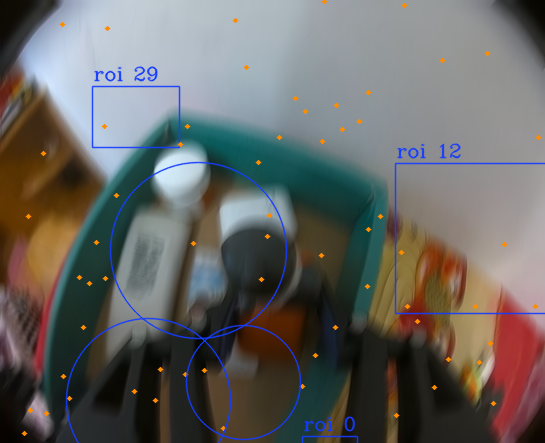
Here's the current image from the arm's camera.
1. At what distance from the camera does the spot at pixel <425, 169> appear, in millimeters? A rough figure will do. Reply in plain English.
Along the camera's viewing axis, the spot at pixel <425, 169> is 125 mm out.
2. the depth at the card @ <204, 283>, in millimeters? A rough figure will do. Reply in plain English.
The camera is separated from the card @ <204, 283> by 141 mm.
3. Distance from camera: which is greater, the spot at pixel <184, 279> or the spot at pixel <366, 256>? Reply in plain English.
Checking the spot at pixel <184, 279> against the spot at pixel <366, 256>, the farther from the camera turns out to be the spot at pixel <184, 279>.
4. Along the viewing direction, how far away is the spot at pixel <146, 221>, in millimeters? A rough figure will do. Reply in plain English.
The camera sees the spot at pixel <146, 221> at a depth of 139 mm.
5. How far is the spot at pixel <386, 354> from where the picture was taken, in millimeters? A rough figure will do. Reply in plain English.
The range from the camera to the spot at pixel <386, 354> is 56 mm.
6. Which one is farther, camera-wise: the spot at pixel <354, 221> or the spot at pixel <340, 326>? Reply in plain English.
Seen from the camera, of the spot at pixel <354, 221> and the spot at pixel <340, 326> the further one is the spot at pixel <354, 221>.
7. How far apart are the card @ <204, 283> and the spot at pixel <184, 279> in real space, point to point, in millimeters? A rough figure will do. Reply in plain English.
distance from the card @ <204, 283> to the spot at pixel <184, 279> is roughly 17 mm
